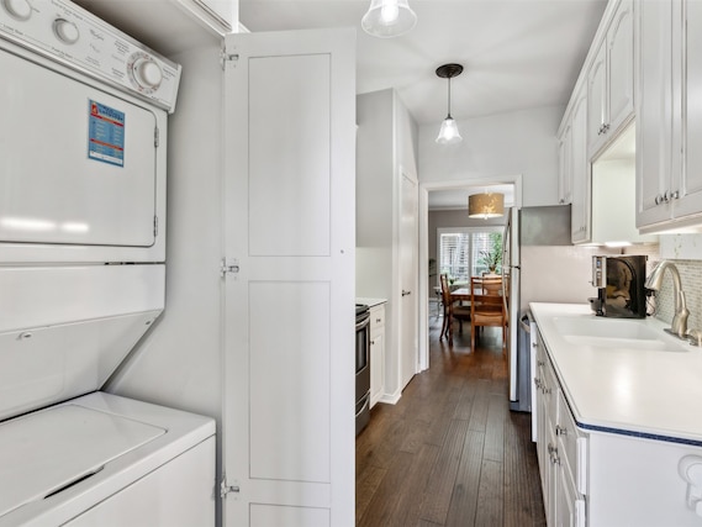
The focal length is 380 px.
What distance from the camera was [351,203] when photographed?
1352mm

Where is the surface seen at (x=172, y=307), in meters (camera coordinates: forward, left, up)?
(1.47, 0.70, -0.17)

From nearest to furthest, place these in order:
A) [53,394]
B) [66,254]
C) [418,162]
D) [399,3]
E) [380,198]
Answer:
1. [66,254]
2. [53,394]
3. [399,3]
4. [380,198]
5. [418,162]

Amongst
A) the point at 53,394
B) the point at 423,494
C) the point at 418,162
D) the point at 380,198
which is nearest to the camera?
the point at 53,394

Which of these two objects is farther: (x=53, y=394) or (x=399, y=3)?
(x=399, y=3)

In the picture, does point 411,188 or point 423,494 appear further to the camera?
point 411,188

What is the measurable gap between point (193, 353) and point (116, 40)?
3.59 ft

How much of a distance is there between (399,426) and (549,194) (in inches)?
96.8

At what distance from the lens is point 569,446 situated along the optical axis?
1.10 metres

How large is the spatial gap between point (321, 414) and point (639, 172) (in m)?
1.44

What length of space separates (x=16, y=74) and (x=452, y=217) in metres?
9.05

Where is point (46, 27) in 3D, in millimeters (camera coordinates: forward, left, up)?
(1003, 821, 634)

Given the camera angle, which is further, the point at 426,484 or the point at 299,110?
the point at 426,484

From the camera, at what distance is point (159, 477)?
1.10 metres

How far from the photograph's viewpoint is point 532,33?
2.38 meters

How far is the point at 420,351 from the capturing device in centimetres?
413

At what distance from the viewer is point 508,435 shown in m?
2.68

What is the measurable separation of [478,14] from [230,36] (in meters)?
1.52

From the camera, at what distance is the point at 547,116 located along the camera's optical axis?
3.54 meters

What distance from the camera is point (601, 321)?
220 centimetres

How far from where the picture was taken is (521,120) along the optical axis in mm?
3619

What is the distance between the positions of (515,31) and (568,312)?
5.84 feet

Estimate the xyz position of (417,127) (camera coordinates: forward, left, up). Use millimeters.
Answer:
(4014, -692, 1420)
